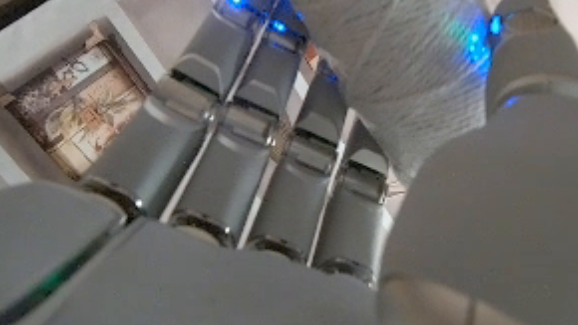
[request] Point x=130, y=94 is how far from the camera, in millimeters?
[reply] 582 millimeters
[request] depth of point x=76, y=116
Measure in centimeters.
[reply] 55.9 centimeters
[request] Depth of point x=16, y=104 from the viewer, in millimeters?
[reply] 532 millimeters
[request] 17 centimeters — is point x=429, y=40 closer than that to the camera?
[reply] yes
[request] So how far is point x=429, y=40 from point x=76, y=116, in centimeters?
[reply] 53.1 centimeters
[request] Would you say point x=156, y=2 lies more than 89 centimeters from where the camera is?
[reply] no
